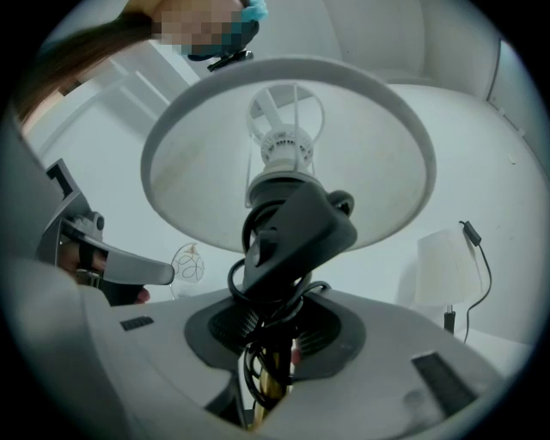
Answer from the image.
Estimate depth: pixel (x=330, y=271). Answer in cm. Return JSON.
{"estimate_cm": 41.9}

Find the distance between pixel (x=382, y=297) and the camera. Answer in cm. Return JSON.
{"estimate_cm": 31.2}

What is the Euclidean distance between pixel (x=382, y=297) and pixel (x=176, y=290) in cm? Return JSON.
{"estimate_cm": 86.6}

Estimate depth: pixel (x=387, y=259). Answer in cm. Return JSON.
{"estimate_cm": 34.7}

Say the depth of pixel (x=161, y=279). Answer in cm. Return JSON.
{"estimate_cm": 10.5}

